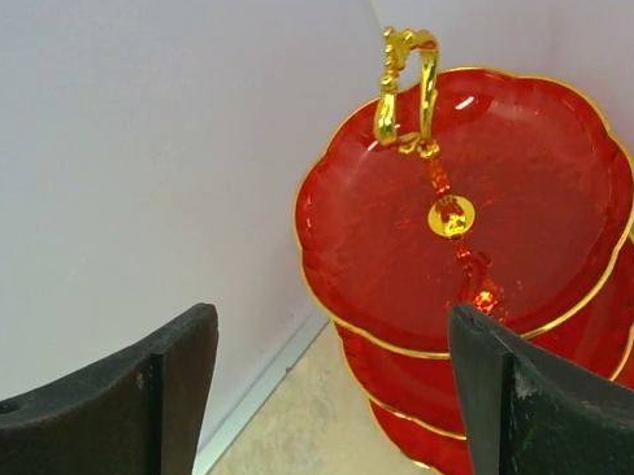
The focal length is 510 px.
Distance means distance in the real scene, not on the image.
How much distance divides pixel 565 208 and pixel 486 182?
0.04m

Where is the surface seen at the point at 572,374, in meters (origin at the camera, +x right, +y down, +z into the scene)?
(0.046, 0.025, 0.090)

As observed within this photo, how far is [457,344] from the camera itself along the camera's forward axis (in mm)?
138

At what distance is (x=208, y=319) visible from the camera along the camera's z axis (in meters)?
0.14

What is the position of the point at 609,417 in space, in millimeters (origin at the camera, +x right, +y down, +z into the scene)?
(40, 24, 66)

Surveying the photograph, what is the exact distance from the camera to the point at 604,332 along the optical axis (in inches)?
11.13

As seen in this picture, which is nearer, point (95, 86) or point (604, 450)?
point (604, 450)

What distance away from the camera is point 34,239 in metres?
0.31

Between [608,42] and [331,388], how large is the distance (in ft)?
1.16

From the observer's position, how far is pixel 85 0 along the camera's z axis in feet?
0.90

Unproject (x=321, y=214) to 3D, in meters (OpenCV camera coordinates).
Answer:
(0.003, -0.012, 0.273)

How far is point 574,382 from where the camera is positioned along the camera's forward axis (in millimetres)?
85

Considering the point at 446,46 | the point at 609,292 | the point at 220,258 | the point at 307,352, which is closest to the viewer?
the point at 609,292

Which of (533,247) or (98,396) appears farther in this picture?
(533,247)

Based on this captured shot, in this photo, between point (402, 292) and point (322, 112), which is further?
point (322, 112)

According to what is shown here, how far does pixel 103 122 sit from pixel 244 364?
0.28 m

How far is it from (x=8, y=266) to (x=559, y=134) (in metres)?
0.31

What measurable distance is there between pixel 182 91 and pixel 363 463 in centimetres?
33.3

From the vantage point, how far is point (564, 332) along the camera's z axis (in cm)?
29.9

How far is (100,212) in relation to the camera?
33.2 cm

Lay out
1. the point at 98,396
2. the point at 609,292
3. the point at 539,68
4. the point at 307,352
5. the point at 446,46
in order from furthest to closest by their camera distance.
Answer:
the point at 307,352, the point at 446,46, the point at 539,68, the point at 609,292, the point at 98,396

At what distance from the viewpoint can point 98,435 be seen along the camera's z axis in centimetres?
7.6

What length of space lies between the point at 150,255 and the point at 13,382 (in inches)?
4.80
